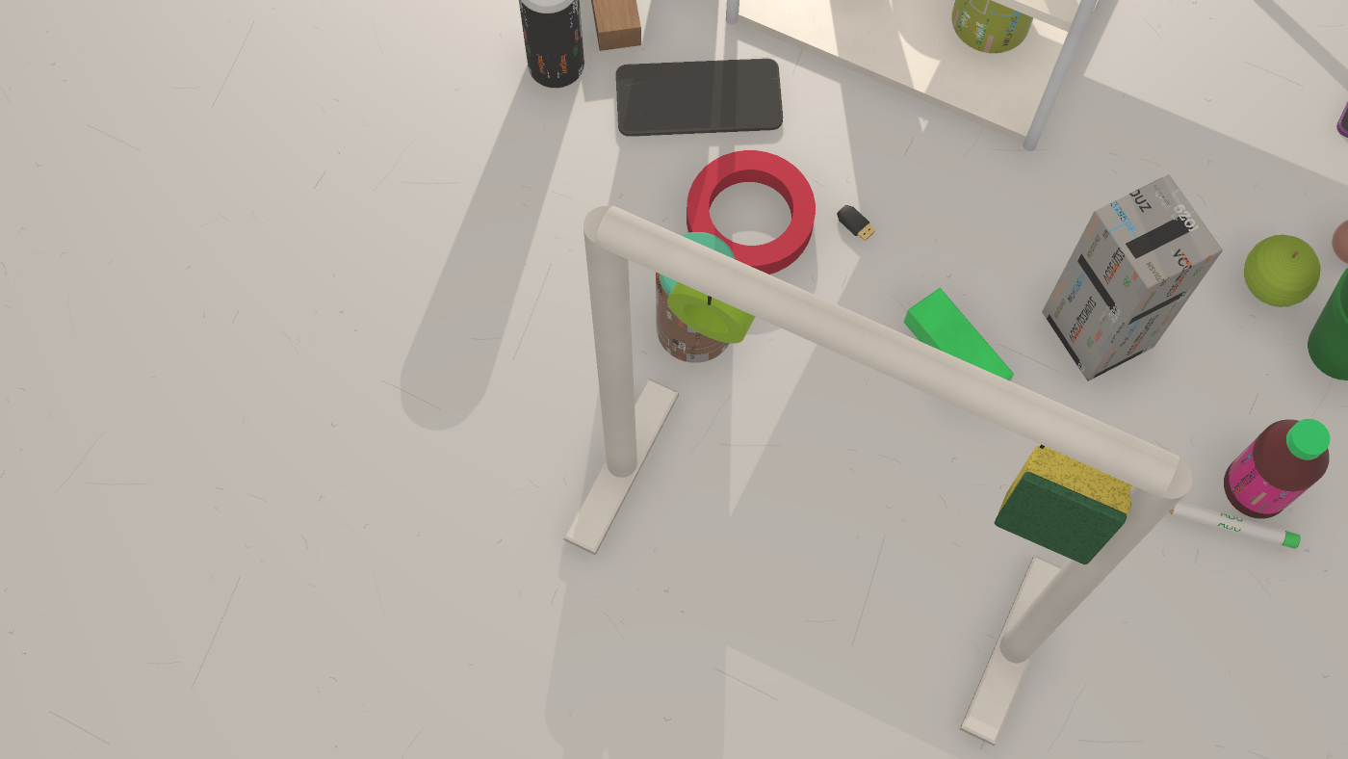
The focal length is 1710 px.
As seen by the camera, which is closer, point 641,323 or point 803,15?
point 641,323

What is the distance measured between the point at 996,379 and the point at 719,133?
65.8 cm

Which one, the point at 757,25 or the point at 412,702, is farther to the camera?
the point at 757,25

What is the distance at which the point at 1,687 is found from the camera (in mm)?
1398

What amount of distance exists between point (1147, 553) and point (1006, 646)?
0.162m

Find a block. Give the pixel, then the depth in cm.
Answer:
[952, 333], 148.1 cm

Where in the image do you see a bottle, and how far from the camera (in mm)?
[1278, 467], 1367 mm

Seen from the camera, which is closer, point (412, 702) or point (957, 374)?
point (957, 374)

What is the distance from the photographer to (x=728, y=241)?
151.9cm

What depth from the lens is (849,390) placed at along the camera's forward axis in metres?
1.495

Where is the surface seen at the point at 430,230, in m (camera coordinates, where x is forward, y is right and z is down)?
(1.548, -0.220, -0.135)

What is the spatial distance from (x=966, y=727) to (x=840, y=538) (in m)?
0.187

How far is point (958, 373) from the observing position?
3.230 feet

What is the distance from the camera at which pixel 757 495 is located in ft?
4.790

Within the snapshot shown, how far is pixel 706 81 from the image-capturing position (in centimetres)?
159.6

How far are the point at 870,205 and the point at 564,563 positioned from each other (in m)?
0.432

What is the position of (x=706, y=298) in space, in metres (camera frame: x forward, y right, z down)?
(1.063, 0.020, -0.051)

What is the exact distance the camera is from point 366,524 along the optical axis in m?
1.449

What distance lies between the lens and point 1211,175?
5.160 ft
